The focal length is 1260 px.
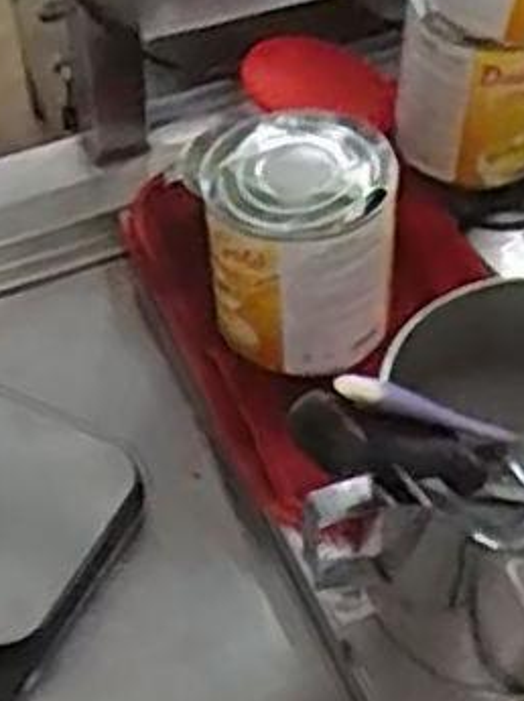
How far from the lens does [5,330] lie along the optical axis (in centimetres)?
79.8

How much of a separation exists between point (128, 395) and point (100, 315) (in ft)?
0.211

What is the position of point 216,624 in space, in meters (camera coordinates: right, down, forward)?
(-0.024, 0.146, 0.664)

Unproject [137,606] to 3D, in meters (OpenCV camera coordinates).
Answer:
(-0.068, 0.140, 0.678)

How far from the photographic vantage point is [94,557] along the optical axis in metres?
0.646

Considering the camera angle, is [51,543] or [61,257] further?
[61,257]

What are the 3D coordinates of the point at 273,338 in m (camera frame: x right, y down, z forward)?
(0.005, -0.006, 0.681)

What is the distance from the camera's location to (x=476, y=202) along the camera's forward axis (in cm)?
80.7

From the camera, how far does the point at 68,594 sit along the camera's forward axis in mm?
633

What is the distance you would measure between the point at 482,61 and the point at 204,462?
0.272 m

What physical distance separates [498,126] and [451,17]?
0.257 feet

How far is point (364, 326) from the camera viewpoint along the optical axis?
2.271 ft

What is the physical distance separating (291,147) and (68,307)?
0.214 metres

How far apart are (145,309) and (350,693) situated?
28.1 centimetres

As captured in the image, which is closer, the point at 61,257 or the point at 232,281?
the point at 232,281

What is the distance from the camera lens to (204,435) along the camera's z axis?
720mm

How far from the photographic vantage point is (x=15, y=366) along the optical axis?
0.786m

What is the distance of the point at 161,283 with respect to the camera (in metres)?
0.780

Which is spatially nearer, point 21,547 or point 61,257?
point 21,547

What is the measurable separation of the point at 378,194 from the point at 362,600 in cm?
20.2

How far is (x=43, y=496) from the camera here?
0.658m
